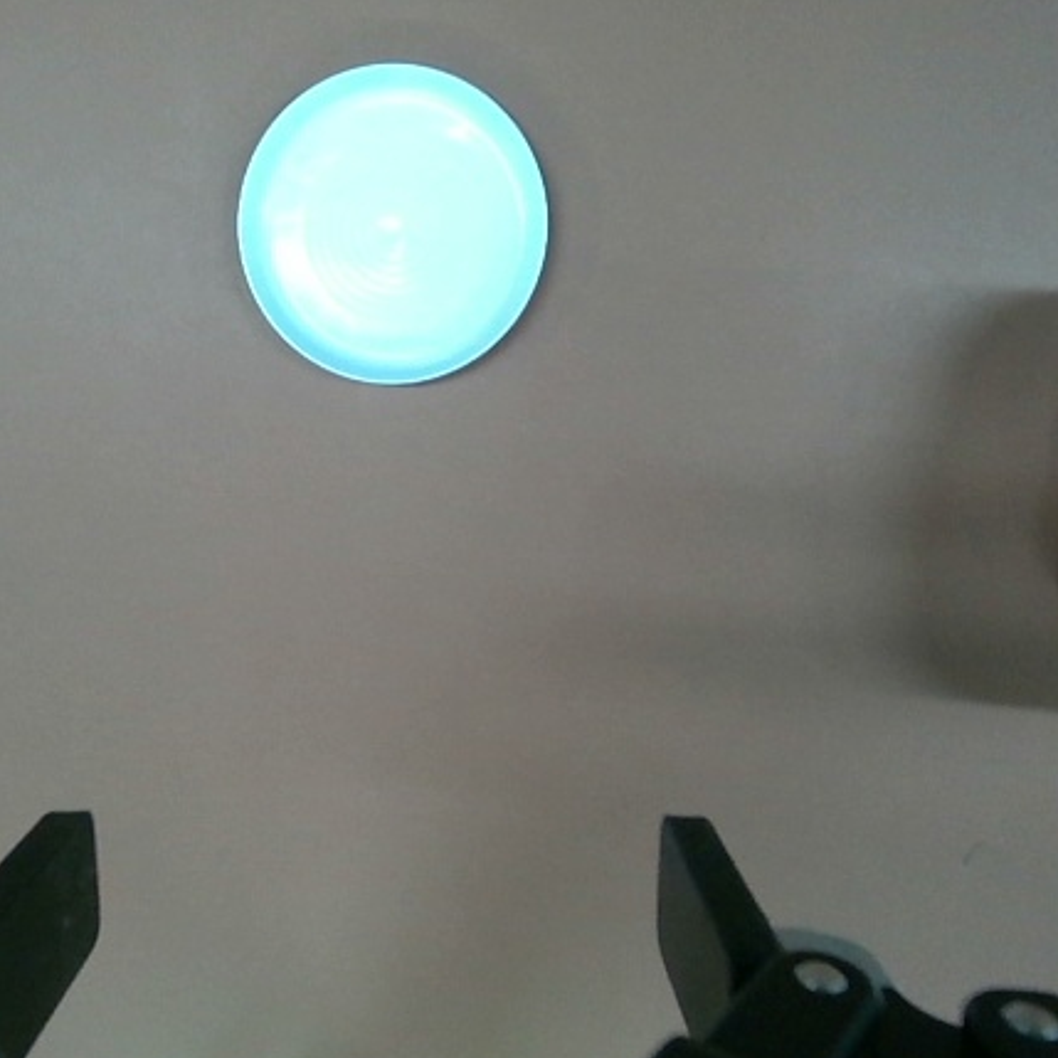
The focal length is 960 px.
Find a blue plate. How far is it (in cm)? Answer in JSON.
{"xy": [393, 213], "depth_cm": 57.5}
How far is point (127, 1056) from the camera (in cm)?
68.8
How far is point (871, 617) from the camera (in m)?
0.60
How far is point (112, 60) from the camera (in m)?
0.58
